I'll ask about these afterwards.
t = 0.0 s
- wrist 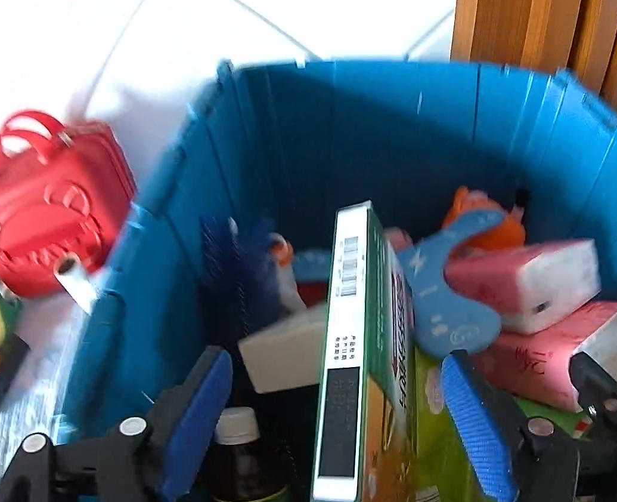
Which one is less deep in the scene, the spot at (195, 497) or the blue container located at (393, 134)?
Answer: the spot at (195, 497)
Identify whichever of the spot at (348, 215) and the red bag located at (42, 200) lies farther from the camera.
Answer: the red bag located at (42, 200)
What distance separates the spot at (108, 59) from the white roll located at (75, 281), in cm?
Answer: ~33.7 cm
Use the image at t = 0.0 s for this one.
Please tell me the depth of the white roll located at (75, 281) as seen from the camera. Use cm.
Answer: ~44.8 cm
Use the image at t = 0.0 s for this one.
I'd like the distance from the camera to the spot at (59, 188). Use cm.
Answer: ~40.3 cm
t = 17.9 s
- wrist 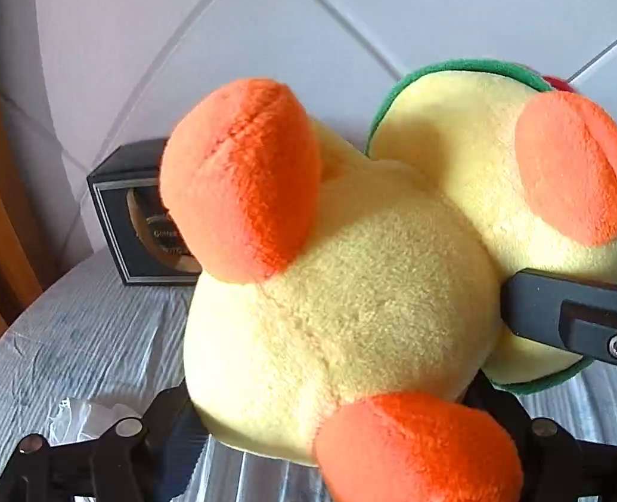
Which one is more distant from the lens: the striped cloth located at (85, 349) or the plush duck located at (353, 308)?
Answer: the striped cloth
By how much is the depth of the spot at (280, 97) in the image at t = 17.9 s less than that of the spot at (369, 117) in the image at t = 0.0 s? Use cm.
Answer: 30.6 cm
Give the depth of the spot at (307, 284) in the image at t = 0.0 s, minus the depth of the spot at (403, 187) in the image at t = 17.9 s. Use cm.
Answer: 25.9 cm
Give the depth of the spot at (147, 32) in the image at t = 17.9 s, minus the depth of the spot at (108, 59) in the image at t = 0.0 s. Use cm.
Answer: -6.4 cm
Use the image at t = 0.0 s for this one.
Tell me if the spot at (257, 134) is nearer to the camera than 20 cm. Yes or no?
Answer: no
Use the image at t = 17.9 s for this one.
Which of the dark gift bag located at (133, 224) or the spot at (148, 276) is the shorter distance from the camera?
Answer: the dark gift bag located at (133, 224)
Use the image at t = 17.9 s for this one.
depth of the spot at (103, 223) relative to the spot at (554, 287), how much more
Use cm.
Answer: ~35.0 cm
